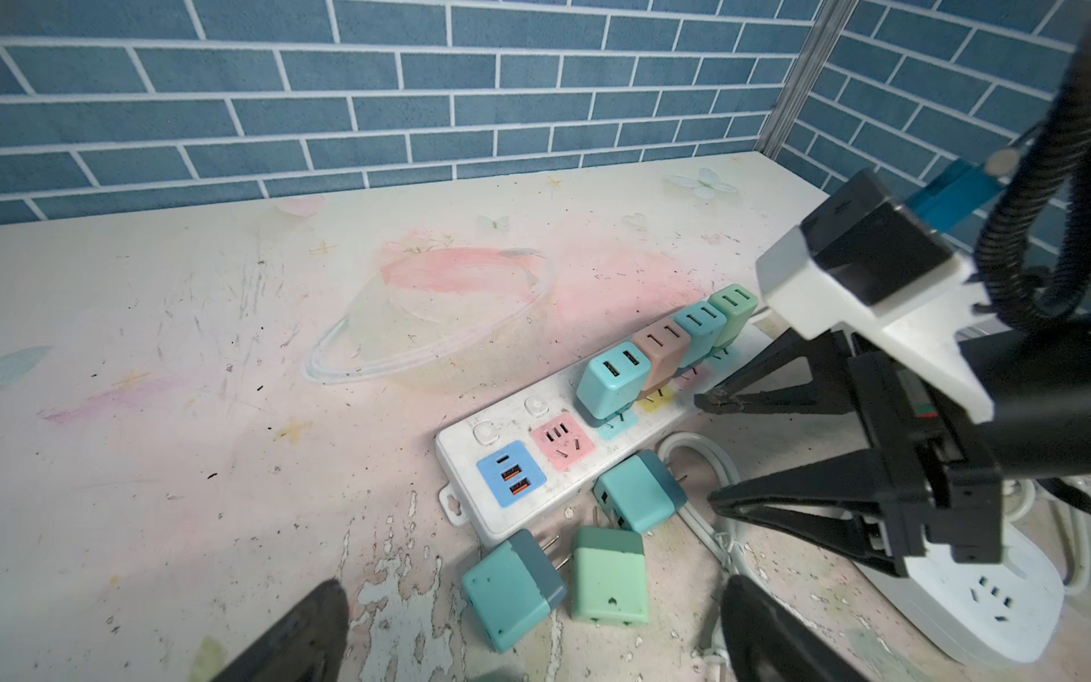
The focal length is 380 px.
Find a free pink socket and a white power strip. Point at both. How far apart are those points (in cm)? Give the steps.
Free pink socket: pixel (558, 436), depth ≈ 26.8 cm
White power strip: pixel (960, 614), depth ≈ 22.1 cm
Difference in the image plane ≈ 24.7 cm
Depth difference = 26.8 - 22.1 = 4.7 cm
Total distance = sqrt(difference in the image plane^2 + depth difference^2) = sqrt(24.7^2 + 4.7^2) = 25.1 cm
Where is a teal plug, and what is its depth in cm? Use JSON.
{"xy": [513, 586], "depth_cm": 21.1}
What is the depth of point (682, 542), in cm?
26.3
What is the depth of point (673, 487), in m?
0.26
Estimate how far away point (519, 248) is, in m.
0.46
